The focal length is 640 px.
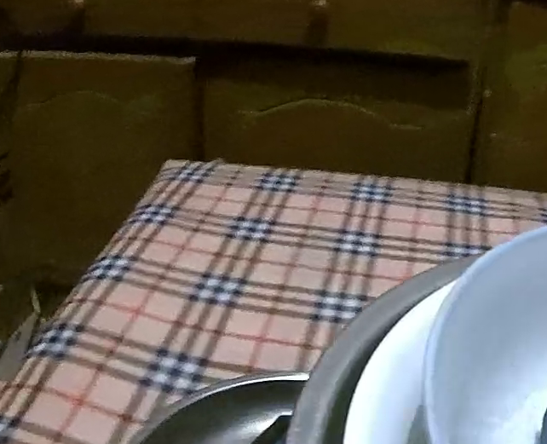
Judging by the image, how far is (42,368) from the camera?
1.369ft

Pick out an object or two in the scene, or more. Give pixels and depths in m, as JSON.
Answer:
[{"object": "steel plate", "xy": [226, 414], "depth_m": 0.376}, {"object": "wooden cabinet", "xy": [344, 74], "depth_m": 0.808}]

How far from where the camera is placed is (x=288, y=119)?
0.859 meters

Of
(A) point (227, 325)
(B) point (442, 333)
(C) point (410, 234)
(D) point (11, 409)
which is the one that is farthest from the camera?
(C) point (410, 234)

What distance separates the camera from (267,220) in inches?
23.98

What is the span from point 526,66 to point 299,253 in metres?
0.399

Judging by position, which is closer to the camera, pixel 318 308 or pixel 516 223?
pixel 318 308

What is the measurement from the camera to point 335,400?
0.129m

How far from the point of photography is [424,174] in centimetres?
83.8

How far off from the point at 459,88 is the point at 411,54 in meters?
0.081

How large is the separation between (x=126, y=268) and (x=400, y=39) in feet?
1.421

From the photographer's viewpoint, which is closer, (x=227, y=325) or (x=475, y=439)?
(x=475, y=439)

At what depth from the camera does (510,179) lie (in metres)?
0.798

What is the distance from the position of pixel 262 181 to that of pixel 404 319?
55.0cm

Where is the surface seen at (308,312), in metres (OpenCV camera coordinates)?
(0.026, 0.069, 0.487)

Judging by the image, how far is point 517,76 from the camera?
0.739 meters

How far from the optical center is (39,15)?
2.919 feet

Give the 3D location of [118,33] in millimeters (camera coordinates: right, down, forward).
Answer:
(-227, -264, 860)
